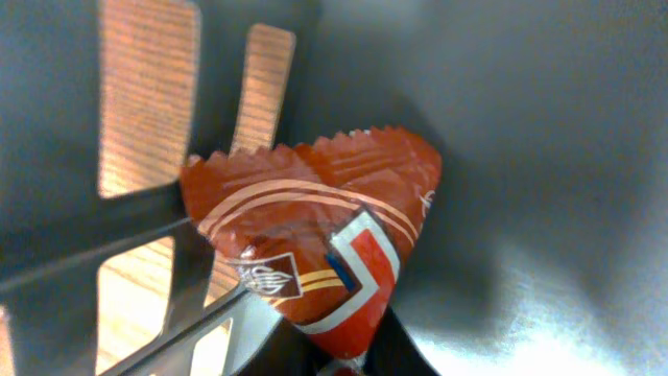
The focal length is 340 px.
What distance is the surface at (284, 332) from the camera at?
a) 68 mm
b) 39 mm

a)

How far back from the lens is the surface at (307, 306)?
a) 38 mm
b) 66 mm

b)

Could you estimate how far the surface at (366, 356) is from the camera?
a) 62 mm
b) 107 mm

a)

